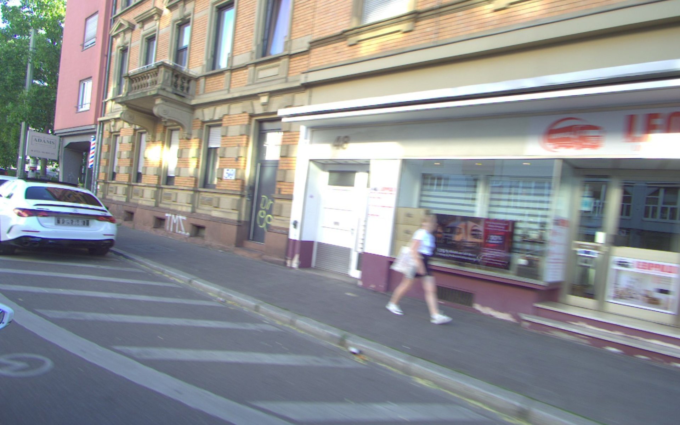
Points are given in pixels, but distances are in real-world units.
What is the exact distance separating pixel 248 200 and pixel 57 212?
170 inches

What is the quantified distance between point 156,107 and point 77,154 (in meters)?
12.8

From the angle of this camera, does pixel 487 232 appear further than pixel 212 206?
No

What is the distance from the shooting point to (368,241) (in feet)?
23.8

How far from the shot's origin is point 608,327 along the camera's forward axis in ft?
16.5

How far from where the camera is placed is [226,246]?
9.96 metres

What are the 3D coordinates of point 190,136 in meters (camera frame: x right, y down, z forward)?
(-4.98, -2.70, 11.55)

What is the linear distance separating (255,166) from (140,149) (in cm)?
738

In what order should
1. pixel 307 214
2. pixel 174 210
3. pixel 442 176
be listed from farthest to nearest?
pixel 174 210 → pixel 307 214 → pixel 442 176

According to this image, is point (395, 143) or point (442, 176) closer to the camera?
point (395, 143)

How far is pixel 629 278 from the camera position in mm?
5409

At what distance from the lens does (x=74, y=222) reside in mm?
6830

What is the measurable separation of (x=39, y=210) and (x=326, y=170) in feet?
18.9

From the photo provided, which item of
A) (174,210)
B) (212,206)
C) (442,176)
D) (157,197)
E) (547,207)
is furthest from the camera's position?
(157,197)

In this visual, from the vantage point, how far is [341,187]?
844 centimetres

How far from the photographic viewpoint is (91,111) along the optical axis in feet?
53.4

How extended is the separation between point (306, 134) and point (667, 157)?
6530mm

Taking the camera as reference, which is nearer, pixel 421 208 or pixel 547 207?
pixel 547 207

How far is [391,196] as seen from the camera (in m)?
6.96

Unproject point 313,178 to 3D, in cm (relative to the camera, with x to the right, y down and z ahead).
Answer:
(-67, -102, 851)

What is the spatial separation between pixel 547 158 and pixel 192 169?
32.9ft

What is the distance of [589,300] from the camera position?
6.81 m

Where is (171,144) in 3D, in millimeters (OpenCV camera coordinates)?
(-6242, -2754, 12843)
